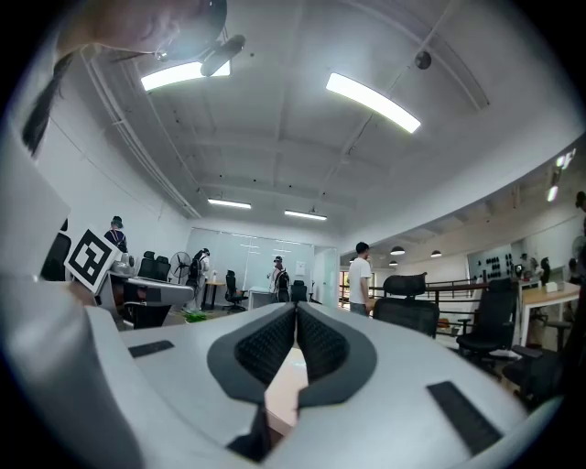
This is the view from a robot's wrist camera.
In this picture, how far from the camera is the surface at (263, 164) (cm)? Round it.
335
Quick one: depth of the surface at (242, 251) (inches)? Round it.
174
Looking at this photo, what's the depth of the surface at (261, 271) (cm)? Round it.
435
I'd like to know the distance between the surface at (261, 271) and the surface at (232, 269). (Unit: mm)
960
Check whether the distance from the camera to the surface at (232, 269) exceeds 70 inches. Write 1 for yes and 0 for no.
1
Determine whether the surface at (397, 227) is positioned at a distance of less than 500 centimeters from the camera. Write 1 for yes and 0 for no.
1
